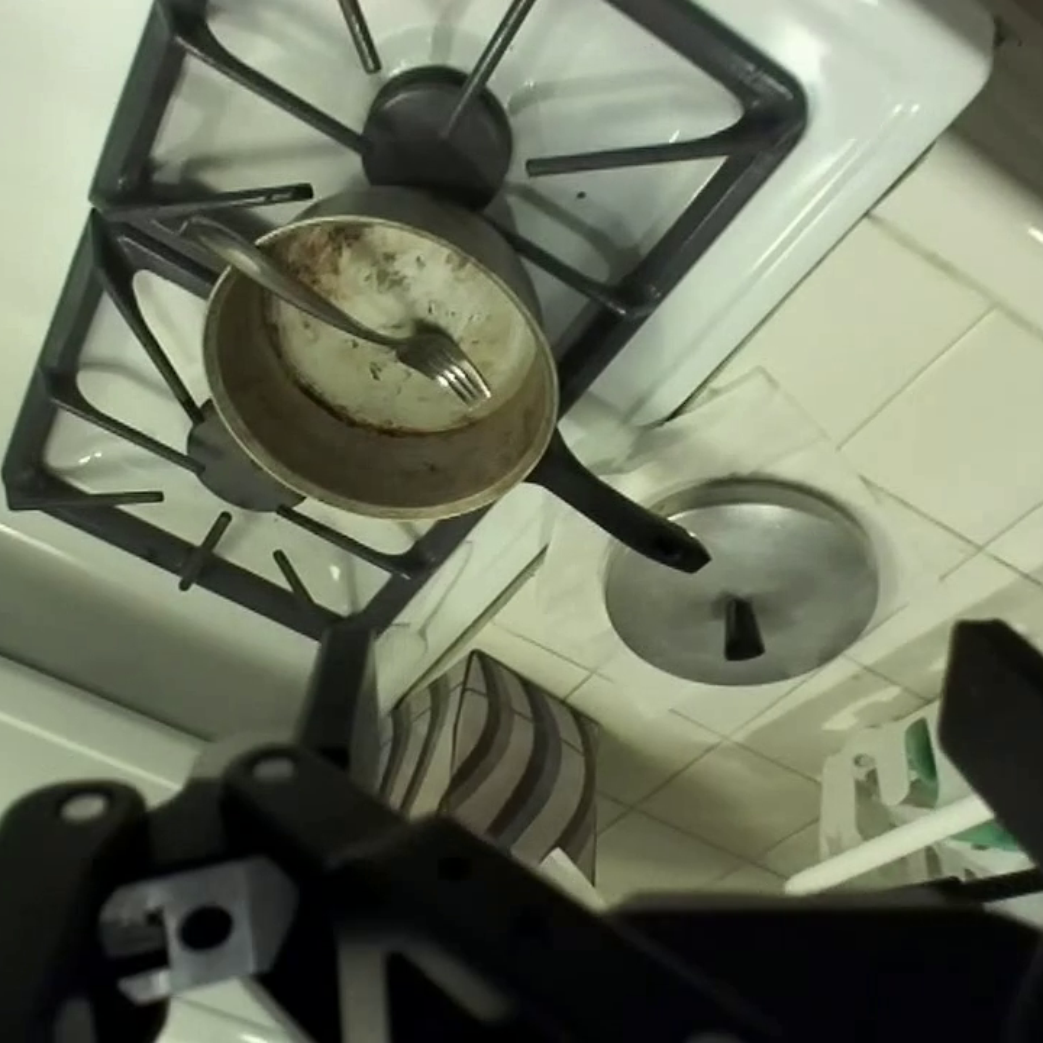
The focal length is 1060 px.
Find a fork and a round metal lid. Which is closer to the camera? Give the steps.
Fork: at (435, 357), depth ≈ 52.3 cm
Round metal lid: at (794, 588), depth ≈ 60.0 cm
Depths: 52.3 < 60.0
Answer: fork
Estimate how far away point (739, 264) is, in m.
0.51
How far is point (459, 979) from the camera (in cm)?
8.1
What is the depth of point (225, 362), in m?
0.50
